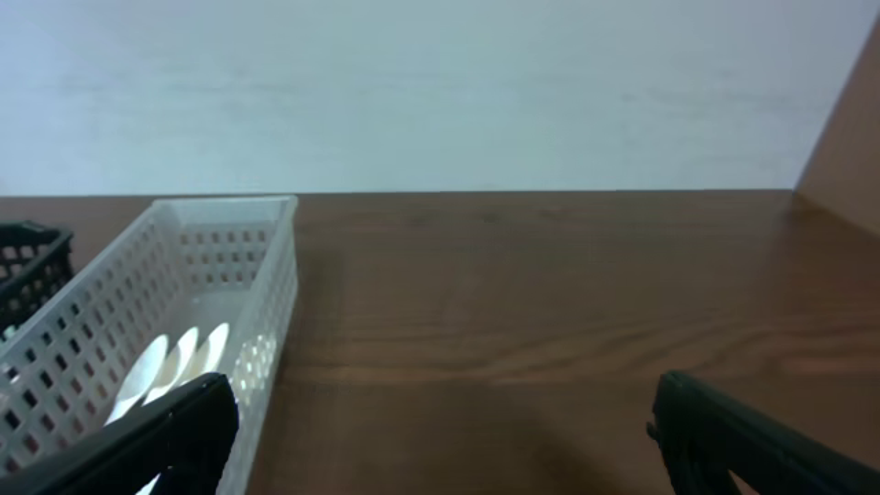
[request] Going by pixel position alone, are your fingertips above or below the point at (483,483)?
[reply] above
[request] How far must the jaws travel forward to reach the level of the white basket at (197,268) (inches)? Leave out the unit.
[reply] 11.1
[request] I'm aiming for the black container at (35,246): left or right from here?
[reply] left
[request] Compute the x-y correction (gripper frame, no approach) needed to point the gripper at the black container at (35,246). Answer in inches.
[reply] 12.3 left, 2.8 down
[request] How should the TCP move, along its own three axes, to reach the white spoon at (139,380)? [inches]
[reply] 8.2 left, 5.7 down, 6.7 forward
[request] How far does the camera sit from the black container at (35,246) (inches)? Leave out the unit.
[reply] 13.5
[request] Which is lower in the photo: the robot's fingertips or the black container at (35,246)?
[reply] the robot's fingertips
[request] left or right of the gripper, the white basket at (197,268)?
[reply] left
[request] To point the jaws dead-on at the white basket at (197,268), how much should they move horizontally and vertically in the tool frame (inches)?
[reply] 8.6 left, 4.5 down
